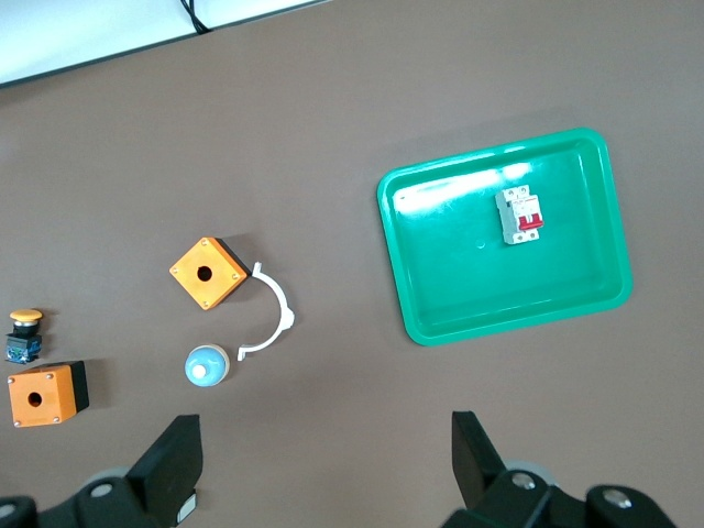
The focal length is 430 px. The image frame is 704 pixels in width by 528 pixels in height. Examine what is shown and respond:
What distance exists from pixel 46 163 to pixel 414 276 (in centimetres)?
60.1

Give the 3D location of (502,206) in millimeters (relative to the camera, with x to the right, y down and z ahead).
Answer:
(212, -86, 611)

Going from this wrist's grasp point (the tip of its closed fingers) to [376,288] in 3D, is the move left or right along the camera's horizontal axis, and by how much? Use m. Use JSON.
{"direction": "right", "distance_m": 0.044}

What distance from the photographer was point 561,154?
627mm

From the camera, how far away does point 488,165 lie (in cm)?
62.8

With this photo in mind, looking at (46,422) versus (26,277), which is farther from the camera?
(26,277)

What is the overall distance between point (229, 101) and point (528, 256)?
0.510 metres

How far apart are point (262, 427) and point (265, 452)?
0.041 meters

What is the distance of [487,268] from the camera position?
0.640 meters

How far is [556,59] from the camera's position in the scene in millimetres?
621

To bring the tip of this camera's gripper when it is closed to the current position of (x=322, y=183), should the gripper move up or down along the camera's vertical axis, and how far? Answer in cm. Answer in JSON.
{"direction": "up", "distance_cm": 18.5}

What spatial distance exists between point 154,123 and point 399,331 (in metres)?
0.495

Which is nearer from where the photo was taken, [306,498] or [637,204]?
[637,204]

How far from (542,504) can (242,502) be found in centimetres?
70.0

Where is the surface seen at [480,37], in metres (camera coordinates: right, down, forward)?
(0.185, -0.337, 0.624)

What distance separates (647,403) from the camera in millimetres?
639

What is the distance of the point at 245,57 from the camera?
641 millimetres

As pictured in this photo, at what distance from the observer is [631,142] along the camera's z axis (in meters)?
0.622

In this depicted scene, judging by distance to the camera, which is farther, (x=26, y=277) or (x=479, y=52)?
(x=26, y=277)

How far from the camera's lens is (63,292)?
670 millimetres

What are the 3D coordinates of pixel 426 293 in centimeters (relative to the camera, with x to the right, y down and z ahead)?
(10.8, 4.1, 64.6)

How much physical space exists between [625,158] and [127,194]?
75.7cm

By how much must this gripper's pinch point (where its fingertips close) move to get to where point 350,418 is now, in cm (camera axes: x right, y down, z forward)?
(0.4, 17.8, 49.7)

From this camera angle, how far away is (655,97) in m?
0.617

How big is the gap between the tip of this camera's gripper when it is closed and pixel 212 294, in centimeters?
47.4
